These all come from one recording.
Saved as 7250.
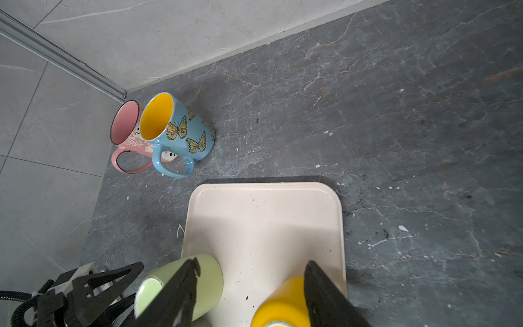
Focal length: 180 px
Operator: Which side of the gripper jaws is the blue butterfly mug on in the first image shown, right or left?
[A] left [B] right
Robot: [A] left
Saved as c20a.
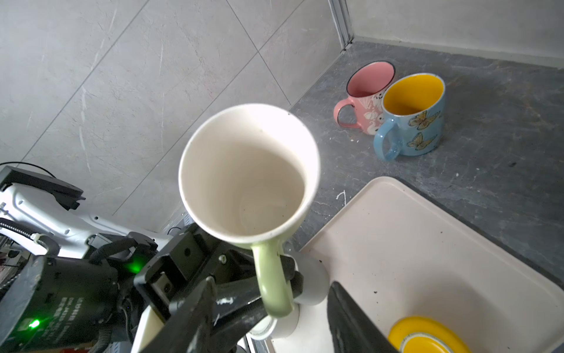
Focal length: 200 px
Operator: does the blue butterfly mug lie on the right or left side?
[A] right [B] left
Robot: [A] right
